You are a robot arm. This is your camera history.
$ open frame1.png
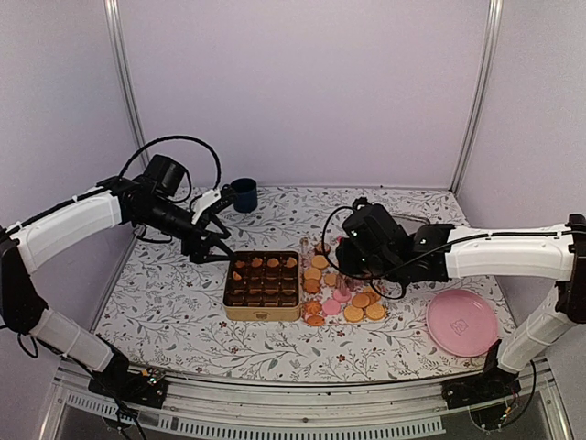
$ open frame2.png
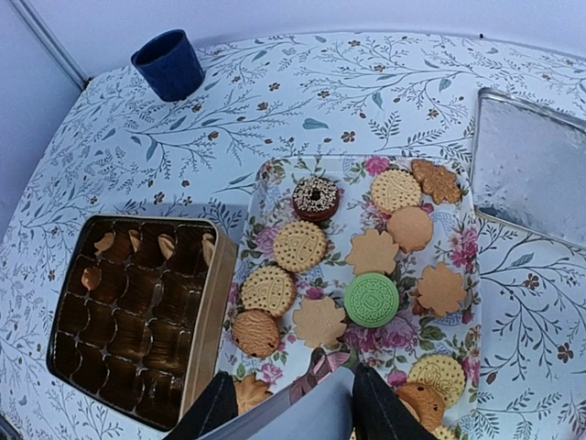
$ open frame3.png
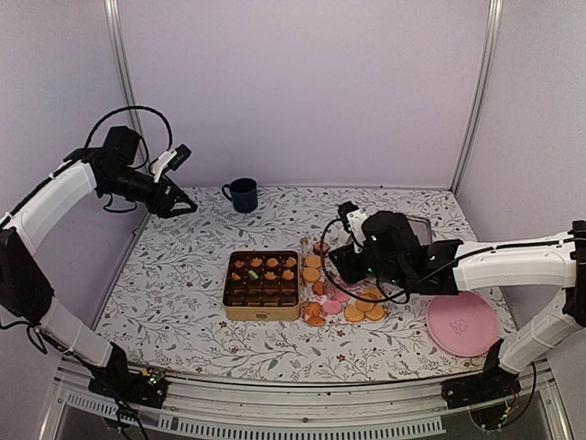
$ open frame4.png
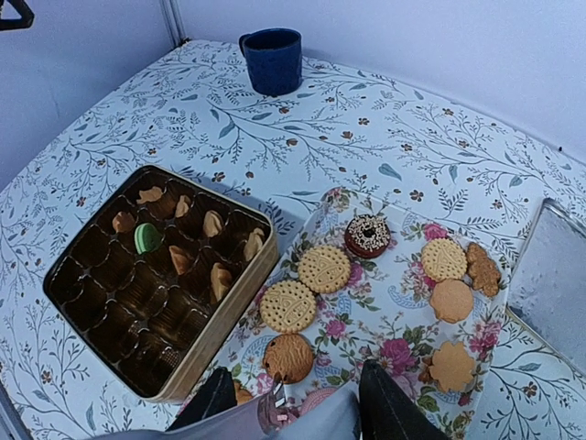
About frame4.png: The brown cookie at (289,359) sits 23.6 centimeters from the camera.
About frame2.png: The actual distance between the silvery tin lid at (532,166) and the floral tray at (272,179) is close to 28.8 centimeters.
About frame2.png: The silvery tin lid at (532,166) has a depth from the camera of 26.8 centimeters.
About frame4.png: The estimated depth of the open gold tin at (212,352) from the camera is 22.8 centimeters.
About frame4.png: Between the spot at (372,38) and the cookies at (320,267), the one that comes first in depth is the cookies at (320,267).
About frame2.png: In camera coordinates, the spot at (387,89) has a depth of 35.9 centimeters.
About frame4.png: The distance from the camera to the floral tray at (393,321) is 25.4 centimeters.
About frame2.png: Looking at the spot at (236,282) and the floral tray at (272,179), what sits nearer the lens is the spot at (236,282).
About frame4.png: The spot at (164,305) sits 23.2 centimeters from the camera.
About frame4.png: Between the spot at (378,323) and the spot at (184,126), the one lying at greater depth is the spot at (184,126).
